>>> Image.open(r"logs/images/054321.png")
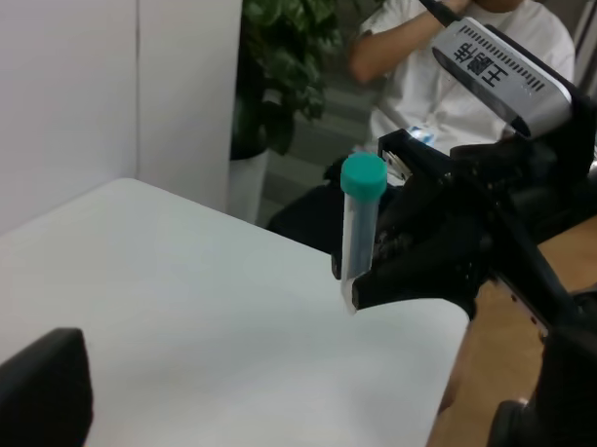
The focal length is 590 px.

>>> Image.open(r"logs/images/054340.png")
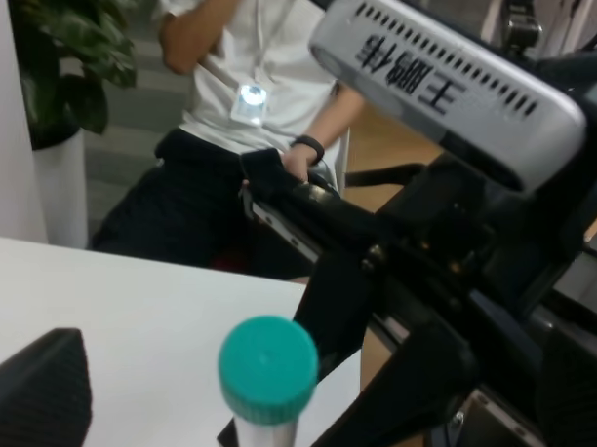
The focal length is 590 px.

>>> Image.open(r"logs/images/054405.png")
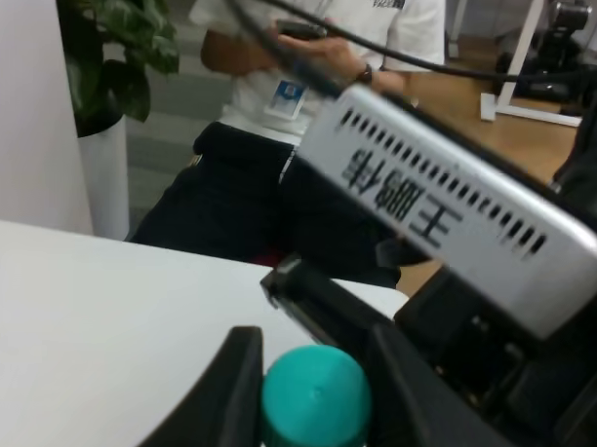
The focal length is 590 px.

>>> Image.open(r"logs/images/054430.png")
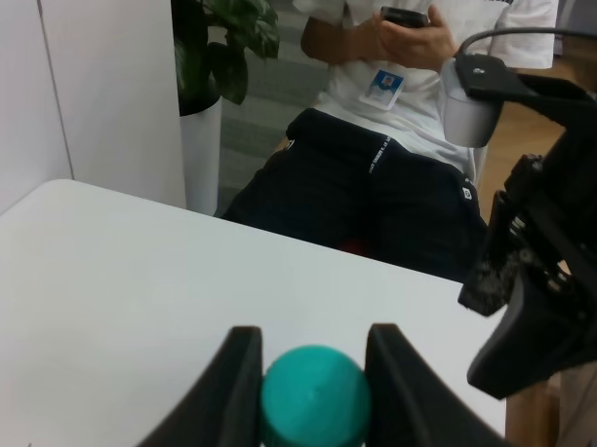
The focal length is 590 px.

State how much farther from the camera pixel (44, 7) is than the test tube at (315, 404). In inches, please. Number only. 19.7
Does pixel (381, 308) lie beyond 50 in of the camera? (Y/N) N
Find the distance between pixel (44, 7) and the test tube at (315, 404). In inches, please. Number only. 24.4
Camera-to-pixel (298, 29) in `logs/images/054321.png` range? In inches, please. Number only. 46.4
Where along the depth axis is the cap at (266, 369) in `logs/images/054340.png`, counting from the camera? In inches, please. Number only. 4.8
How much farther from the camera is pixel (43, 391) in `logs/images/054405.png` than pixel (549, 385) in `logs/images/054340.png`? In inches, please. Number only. 15.1
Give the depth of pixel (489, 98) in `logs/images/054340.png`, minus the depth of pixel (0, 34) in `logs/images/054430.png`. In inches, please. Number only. -16.2
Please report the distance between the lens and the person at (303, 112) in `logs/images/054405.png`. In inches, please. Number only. 38.3
